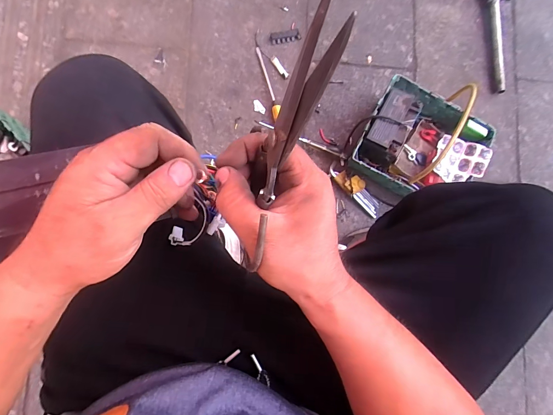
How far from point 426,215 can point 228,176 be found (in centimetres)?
24.9

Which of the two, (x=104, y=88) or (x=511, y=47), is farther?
(x=511, y=47)

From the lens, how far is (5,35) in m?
0.773

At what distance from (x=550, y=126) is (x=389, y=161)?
0.504 m

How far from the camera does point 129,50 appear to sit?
79.6cm

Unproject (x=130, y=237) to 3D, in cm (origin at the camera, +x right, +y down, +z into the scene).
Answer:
(-9.5, 2.0, 20.4)

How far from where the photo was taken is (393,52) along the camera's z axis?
0.861 meters

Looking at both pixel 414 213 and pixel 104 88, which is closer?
pixel 104 88

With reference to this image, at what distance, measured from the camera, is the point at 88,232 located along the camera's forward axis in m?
0.190

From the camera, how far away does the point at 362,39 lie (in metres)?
0.858

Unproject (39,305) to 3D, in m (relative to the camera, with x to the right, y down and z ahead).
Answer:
(-0.160, 0.066, 0.211)

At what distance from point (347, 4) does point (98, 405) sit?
3.270 ft

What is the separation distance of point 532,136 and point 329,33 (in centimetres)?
63.7

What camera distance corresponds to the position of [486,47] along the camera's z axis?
881mm

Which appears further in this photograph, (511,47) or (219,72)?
(511,47)

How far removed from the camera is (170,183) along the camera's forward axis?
21.4cm

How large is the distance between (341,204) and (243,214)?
0.619 metres

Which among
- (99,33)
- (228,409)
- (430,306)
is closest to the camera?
(228,409)

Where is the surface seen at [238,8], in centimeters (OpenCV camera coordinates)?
(-10.1, -53.7, 84.1)

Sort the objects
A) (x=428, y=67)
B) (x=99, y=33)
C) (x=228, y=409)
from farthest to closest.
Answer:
(x=428, y=67)
(x=99, y=33)
(x=228, y=409)

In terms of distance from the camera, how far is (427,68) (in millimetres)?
876

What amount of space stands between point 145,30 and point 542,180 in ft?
3.820

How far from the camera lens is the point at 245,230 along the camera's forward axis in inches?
8.57
